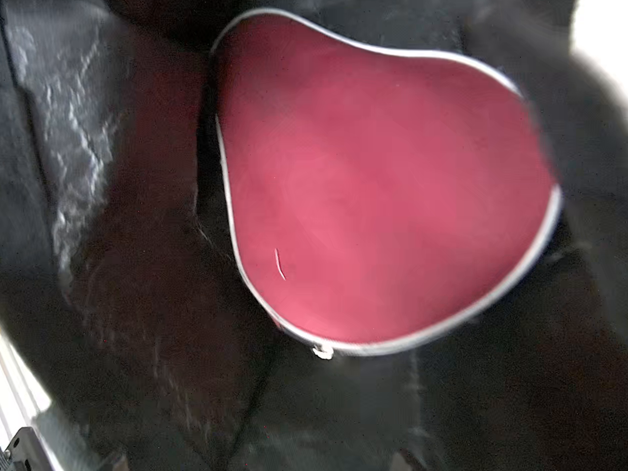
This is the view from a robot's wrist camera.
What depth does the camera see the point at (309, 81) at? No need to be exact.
0.19 m
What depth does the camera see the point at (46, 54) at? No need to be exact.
0.13 m
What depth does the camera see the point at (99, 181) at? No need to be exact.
0.14 m
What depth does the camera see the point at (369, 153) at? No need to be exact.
0.18 m
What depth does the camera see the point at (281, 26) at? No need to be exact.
0.19 m
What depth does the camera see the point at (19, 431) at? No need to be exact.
0.29 m
